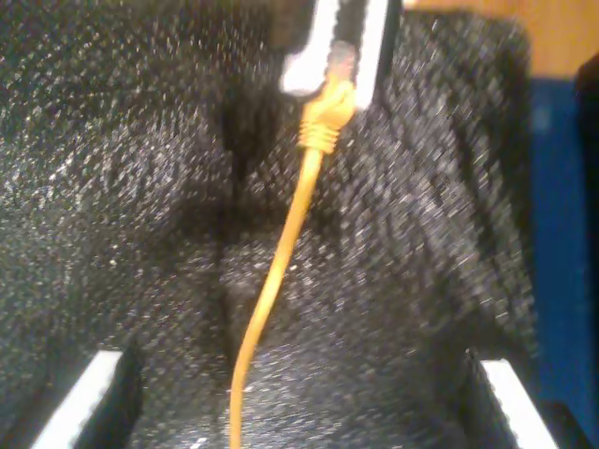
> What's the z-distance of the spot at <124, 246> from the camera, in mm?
424 millimeters
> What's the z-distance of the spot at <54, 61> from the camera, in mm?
431 millimeters
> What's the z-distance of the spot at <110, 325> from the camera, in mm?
414 millimeters
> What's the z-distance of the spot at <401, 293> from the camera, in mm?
461 millimeters
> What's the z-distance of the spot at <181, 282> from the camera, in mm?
428 millimeters
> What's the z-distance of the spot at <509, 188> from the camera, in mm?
493 millimeters
